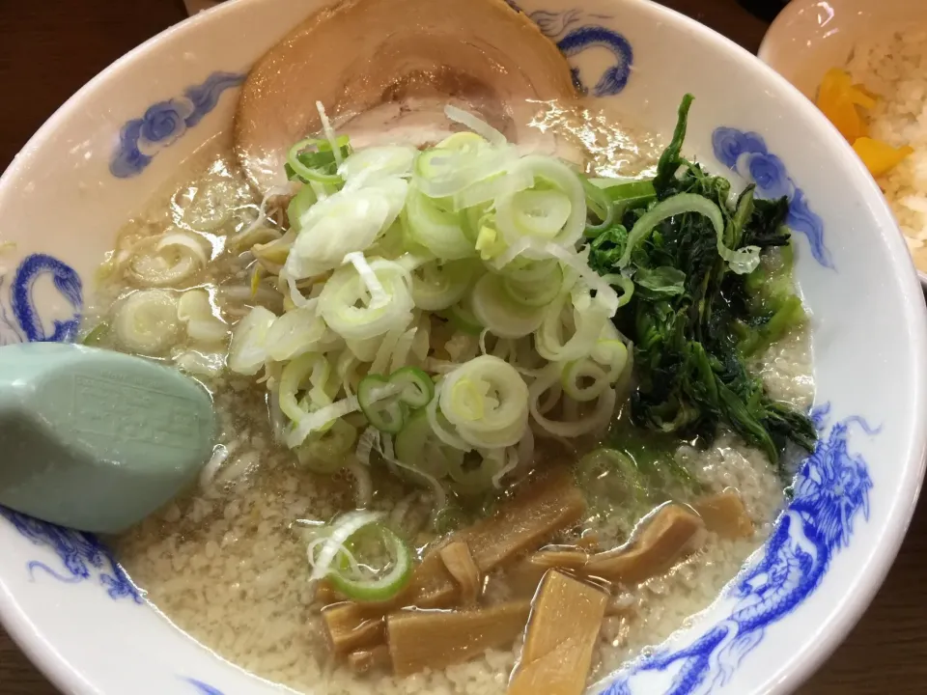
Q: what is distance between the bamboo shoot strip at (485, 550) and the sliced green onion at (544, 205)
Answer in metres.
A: 0.073
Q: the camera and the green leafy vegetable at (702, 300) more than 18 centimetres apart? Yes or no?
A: yes
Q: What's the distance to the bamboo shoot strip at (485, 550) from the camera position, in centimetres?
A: 23.3
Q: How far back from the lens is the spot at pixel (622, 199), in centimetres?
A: 25.7
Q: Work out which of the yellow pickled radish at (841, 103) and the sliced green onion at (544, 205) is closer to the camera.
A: sliced green onion
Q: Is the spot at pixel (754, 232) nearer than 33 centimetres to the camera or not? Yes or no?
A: yes
